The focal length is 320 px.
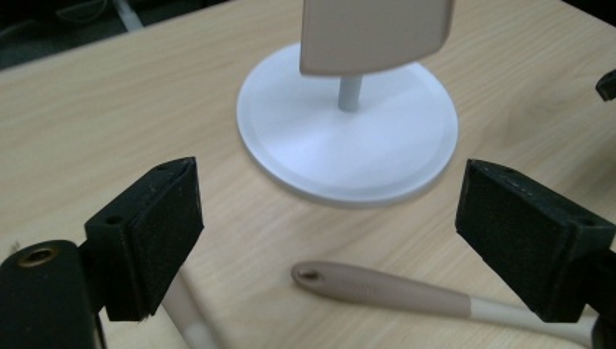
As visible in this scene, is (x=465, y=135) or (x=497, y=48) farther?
(x=497, y=48)

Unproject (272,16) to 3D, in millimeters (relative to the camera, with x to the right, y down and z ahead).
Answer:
(-45, -201, 401)

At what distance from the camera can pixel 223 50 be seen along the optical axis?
36.1 centimetres

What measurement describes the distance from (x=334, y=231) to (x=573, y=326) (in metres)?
0.172

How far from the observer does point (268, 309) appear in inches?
8.36

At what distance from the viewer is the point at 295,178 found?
25.7 cm

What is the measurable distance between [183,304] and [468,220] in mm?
174

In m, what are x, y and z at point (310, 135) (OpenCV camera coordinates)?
(0.002, -0.035, 0.282)

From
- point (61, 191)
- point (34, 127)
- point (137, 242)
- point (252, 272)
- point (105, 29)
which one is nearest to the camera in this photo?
point (137, 242)

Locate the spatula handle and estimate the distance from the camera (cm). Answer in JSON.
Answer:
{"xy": [378, 285], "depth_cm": 20.7}

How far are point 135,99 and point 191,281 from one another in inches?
7.78

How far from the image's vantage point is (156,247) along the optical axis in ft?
0.242

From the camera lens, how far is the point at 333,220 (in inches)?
9.81

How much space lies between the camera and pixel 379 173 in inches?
10.33

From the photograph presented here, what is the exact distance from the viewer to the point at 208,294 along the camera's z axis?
0.216 meters

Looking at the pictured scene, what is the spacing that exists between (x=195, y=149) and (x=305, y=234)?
12.8cm

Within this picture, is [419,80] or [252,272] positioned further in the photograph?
[419,80]

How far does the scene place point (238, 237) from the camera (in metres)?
0.239
